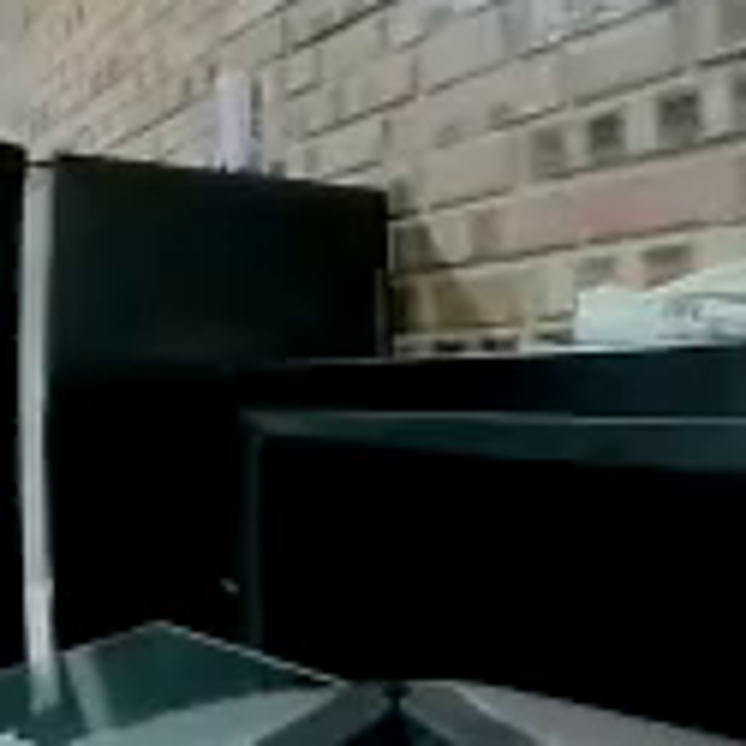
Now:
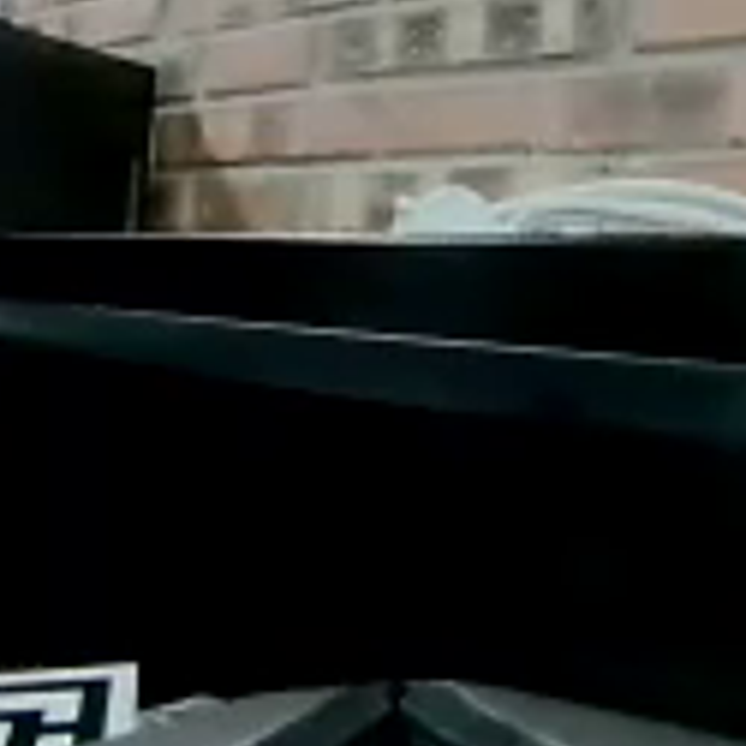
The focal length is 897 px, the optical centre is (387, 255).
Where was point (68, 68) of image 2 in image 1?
[312, 202]
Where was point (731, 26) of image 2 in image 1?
out of view
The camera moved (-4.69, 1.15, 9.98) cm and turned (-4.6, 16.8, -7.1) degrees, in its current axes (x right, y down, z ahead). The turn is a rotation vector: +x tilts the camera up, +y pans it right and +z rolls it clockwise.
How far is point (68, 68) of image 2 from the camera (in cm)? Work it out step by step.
In image 1: (312, 202)
Lens distortion: too large to triangulate
Estimated depth ~ 69.6 cm
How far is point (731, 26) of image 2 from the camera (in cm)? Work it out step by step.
In image 1: out of view, so can't triangulate
Estimated depth ~ 52.0 cm
